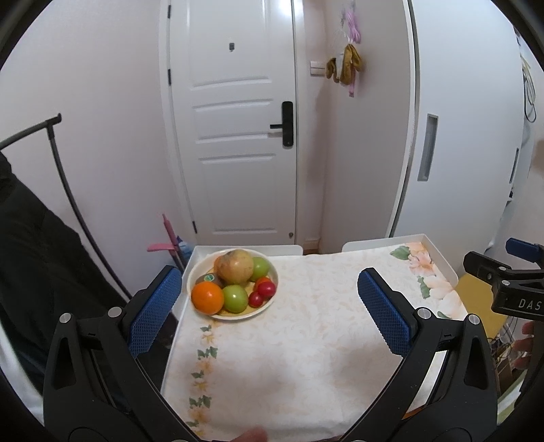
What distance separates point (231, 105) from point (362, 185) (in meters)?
0.846

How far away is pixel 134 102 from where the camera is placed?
0.769 meters

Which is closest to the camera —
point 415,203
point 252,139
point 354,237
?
point 415,203

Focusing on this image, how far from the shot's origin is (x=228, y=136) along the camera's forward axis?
1.194 metres

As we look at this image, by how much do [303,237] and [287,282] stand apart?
45.27 inches

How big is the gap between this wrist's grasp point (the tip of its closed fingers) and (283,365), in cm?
26.9

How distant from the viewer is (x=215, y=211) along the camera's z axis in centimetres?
144.7

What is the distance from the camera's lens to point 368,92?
591 millimetres

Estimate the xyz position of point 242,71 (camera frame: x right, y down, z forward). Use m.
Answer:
(-0.159, -0.774, 0.999)

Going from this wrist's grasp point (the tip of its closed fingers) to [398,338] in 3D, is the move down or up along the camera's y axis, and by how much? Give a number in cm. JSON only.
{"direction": "down", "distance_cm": 1.8}

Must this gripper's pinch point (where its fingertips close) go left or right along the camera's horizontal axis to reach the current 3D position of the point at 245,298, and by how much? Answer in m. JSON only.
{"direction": "left", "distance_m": 0.046}

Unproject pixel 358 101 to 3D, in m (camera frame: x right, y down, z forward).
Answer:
(0.341, -0.416, 0.690)

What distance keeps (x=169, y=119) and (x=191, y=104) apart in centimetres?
17.1

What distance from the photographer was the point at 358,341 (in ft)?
0.977

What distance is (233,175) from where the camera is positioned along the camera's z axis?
4.332 ft

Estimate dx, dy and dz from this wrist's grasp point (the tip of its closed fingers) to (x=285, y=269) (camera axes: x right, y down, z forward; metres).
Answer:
(0.036, 0.110, 0.346)

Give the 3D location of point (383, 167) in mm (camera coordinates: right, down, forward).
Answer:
(355, -128, 584)

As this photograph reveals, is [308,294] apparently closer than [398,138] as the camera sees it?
Yes

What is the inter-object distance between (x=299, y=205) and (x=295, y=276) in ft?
3.267

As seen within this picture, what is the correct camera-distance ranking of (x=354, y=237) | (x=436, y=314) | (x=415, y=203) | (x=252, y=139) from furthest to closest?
(x=252, y=139), (x=354, y=237), (x=415, y=203), (x=436, y=314)

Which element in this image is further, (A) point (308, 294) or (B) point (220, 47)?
(B) point (220, 47)

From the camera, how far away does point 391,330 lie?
6.7cm

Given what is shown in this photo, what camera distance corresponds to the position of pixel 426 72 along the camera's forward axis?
13.27 inches

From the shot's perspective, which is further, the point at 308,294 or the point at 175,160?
the point at 175,160

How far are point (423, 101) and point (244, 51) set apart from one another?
987 mm

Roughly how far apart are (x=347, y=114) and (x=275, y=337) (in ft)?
2.911

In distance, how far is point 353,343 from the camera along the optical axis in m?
0.297
